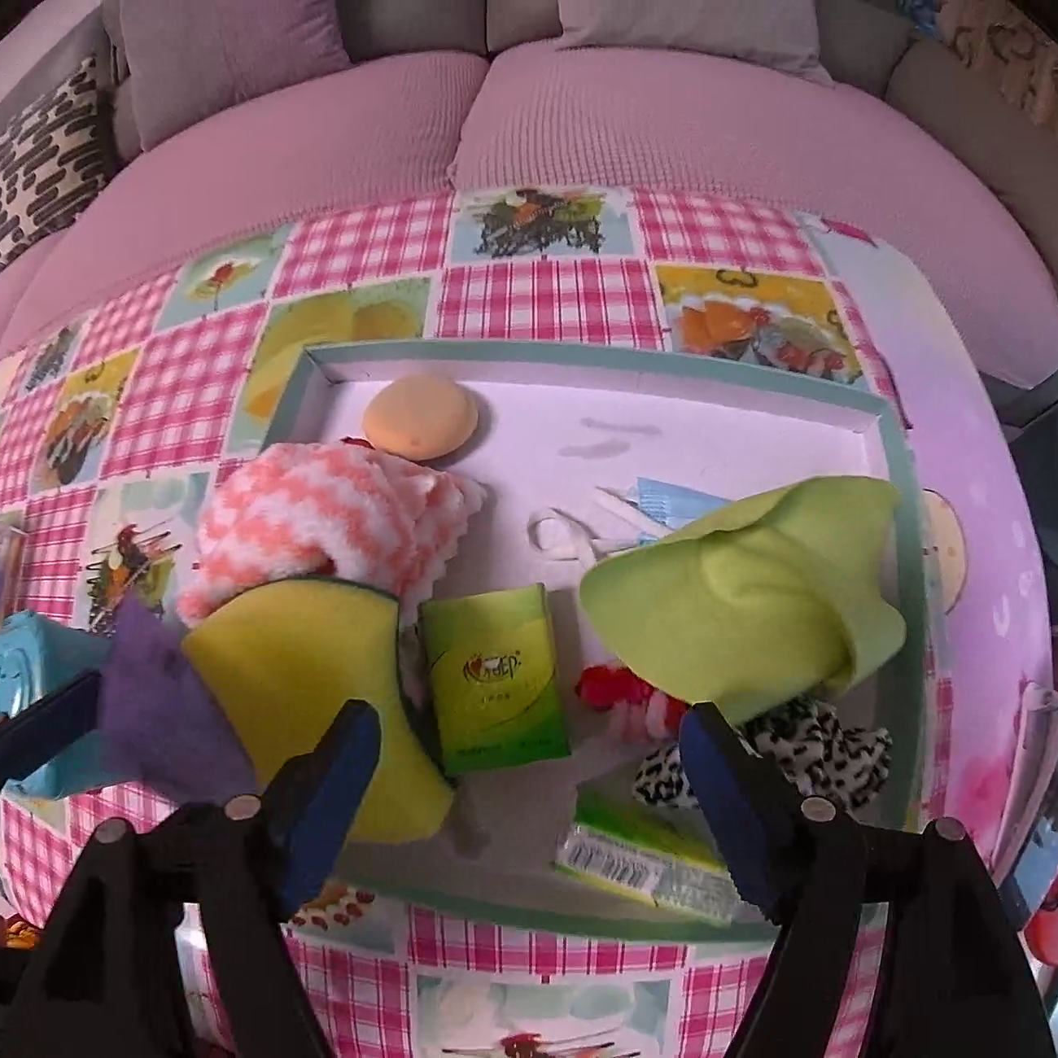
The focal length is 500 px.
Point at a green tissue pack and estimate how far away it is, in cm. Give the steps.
Position in the image: (496, 680)
Edges: (480, 593), (507, 767)
Apparent size = √((507 − 480)² + (767 − 593)²) = 176 px
True size ≈ 6.3 cm
Distance from the camera = focal length × true size / apparent size = 500 × 6.3 / 176 = 17.9 cm
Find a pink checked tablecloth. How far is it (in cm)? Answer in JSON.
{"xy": [549, 294], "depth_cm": 24.6}
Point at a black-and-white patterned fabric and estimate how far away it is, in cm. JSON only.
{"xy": [810, 745], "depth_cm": 12.5}
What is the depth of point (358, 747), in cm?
9.7
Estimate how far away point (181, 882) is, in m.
0.065
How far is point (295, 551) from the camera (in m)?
0.142
